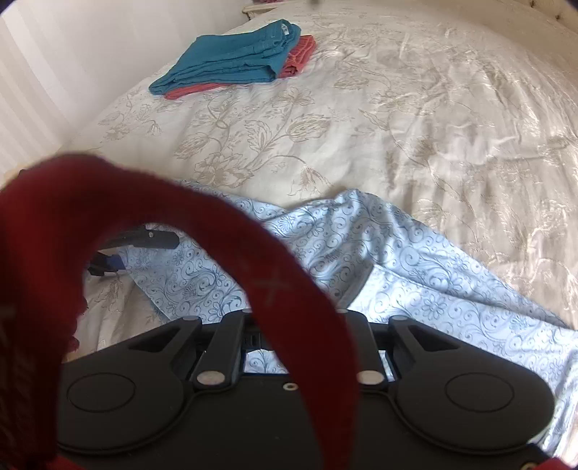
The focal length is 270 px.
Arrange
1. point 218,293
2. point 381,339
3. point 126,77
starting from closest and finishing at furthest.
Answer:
point 381,339
point 218,293
point 126,77

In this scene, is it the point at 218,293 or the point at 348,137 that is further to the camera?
the point at 348,137

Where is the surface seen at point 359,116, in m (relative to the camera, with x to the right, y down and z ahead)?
(0.088, -0.160, 0.324)

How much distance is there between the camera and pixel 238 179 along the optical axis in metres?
0.309

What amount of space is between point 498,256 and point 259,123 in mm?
337

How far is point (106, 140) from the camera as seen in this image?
43.5cm

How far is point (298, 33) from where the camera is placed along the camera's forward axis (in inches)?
18.93

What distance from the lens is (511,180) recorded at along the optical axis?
23.5cm

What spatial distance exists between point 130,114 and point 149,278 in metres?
0.432

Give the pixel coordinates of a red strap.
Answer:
(274, 286)

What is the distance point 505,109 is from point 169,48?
1530 millimetres

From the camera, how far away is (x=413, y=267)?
0.667 feet

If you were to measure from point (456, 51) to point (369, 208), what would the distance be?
527 mm

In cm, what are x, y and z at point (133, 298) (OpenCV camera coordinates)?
(-17.3, 6.6, 25.3)

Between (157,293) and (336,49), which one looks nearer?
(157,293)

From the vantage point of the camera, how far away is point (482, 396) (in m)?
0.042

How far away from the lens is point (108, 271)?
0.261 meters

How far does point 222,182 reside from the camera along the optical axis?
0.314 metres
